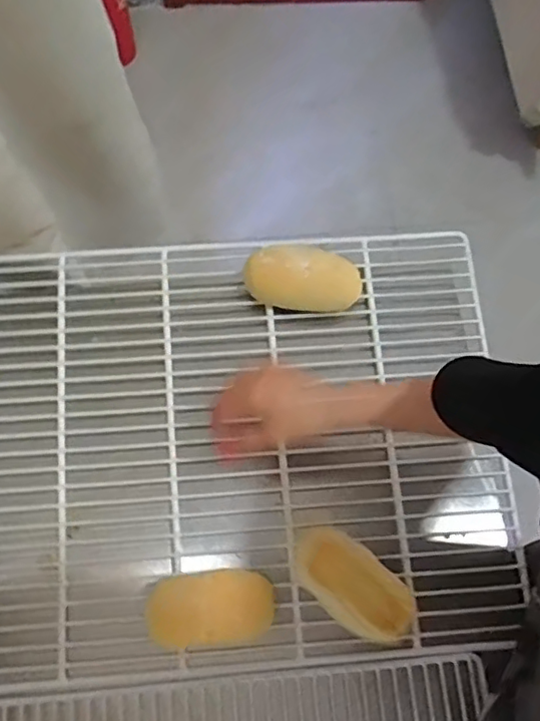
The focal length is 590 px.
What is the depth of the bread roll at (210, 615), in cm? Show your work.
Endpoints: (145, 615), (275, 604)
True span ~ 13.0 cm
Span in the image = sqrt((275 - 145)**2 + (615 - 604)**2) = 130 px
Depth = focal length * true span / span in the image = 590 * 13.0 / 130 = 59.0 cm
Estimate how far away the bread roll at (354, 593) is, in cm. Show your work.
Endpoints: (299, 535), (407, 637)
True span ~ 15.3 cm
Span in the image = sqrt((407 - 299)**2 + (637 - 535)**2) = 149 px
Depth = focal length * true span / span in the image = 590 * 15.3 / 149 = 60.6 cm
